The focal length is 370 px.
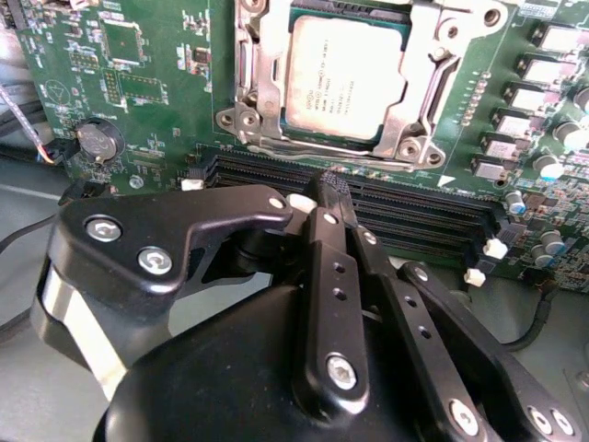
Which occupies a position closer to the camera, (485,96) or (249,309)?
(249,309)

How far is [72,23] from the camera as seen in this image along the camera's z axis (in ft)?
0.495

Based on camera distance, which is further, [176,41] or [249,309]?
[176,41]

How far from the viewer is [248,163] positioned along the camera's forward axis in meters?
0.174

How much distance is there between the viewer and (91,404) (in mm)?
131

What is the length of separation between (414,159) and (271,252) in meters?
0.082

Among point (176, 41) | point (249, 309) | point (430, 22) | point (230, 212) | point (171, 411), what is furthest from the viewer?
point (176, 41)

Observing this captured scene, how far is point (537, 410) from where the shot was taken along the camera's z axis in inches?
3.14

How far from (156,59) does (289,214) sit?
9.6 cm

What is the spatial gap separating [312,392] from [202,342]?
0.021 meters

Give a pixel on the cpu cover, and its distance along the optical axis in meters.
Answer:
(419, 102), 0.139 meters

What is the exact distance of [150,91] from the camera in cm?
16.4

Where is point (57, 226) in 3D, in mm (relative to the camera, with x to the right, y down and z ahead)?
(-46, 2, 70)

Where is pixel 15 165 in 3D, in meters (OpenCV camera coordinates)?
(-0.172, -0.033, 0.222)

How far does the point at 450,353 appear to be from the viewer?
0.329 feet

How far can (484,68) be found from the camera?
5.24 inches

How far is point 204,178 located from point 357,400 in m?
0.128

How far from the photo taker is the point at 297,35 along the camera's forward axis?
0.427ft
